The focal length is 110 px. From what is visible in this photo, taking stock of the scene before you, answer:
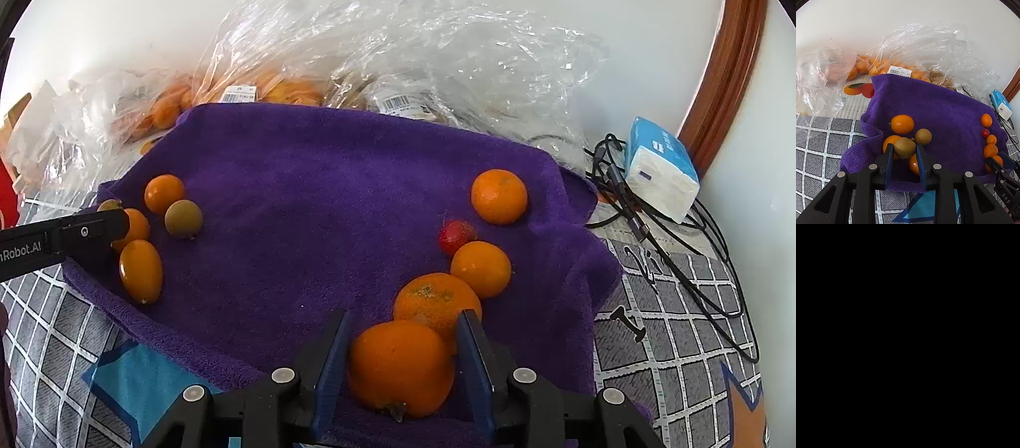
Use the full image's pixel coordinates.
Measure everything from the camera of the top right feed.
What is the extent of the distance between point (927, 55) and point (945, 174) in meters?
0.297

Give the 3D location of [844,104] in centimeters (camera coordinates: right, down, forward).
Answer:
(-12.6, -1.6, 18.5)

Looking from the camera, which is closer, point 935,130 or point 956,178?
point 956,178

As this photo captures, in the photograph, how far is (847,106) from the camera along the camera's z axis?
184mm

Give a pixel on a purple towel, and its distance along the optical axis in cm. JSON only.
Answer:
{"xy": [940, 110], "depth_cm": 23.3}

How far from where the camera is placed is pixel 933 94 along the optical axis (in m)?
0.238

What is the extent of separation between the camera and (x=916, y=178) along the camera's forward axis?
12.7 centimetres

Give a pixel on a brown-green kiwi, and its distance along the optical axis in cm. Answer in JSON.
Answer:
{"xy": [904, 147], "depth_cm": 10.7}

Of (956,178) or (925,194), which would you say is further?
(925,194)

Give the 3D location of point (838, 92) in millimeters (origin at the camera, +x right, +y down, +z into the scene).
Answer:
(-106, -32, 135)

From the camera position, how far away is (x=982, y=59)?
315mm

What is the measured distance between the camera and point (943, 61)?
286 mm

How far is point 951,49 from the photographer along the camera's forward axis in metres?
0.267

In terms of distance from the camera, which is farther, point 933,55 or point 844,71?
point 933,55

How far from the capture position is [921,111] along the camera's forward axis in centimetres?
21.4

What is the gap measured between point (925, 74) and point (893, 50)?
0.106 m

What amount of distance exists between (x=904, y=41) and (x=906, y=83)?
0.130 meters

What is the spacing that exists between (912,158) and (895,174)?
0.035 m

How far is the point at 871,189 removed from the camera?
1.98 inches
